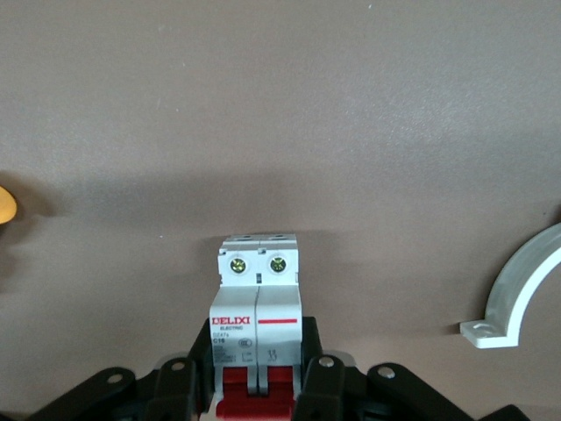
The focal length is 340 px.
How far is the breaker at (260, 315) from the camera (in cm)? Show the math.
True size ≈ 3.5 cm
Opposite edges: (210, 318), (301, 314)
Size in the image = √((301 - 210)² + (318 - 314)²) = 91 px
Distance from the camera = focal length × true size / size in the image = 340 × 3.5 / 91 = 13.1 cm
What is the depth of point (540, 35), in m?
0.17
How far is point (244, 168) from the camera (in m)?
0.18
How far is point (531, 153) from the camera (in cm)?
18.1
